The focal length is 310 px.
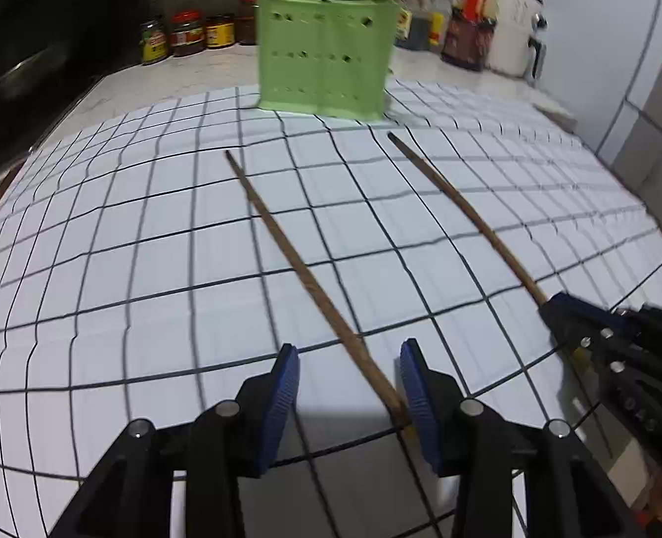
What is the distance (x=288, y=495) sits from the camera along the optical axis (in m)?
0.10

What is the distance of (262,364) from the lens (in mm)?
130

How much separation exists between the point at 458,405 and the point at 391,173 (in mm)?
191

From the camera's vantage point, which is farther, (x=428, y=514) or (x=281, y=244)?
(x=281, y=244)

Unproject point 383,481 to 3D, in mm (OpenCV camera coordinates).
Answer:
(21, 87, 101)

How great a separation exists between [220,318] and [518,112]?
0.55 metres

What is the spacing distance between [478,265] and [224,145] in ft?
0.73

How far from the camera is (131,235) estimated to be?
0.17m

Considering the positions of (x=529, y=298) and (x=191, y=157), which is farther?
(x=191, y=157)

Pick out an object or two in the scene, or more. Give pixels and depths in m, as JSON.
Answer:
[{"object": "gridded worktop", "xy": [126, 251], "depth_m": 0.164}]

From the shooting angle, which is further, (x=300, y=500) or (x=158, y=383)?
(x=158, y=383)

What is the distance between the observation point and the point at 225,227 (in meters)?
0.18

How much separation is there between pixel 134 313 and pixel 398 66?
0.57 m

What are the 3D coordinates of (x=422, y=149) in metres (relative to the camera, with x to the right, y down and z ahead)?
(0.083, -0.111, 0.257)

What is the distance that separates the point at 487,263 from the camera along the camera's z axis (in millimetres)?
177

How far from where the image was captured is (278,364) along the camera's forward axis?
0.351 ft

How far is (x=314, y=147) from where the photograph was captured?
0.799 ft

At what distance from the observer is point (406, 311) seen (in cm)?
15.2
